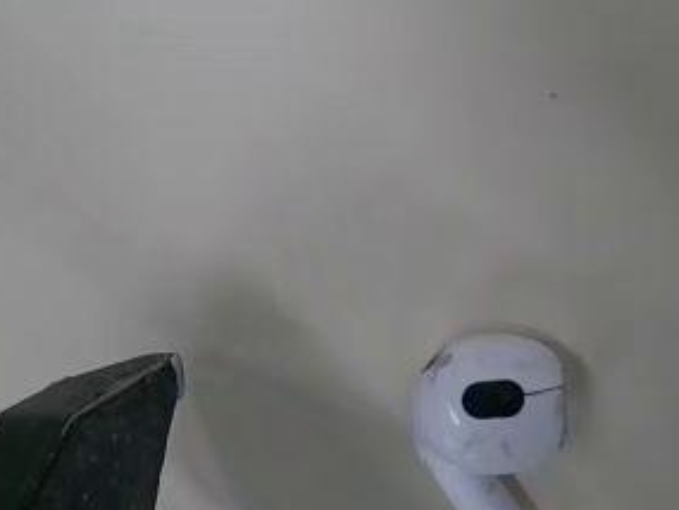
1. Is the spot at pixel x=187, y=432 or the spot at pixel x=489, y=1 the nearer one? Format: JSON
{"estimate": "spot at pixel x=489, y=1"}
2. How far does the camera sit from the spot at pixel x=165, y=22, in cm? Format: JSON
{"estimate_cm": 10.1}
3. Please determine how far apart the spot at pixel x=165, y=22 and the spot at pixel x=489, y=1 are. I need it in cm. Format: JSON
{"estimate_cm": 3.4}
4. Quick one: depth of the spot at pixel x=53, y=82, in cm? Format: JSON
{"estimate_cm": 10.5}
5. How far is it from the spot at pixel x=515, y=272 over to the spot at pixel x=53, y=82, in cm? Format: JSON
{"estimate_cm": 5.5}
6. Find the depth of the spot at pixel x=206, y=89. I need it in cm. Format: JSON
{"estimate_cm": 10.2}
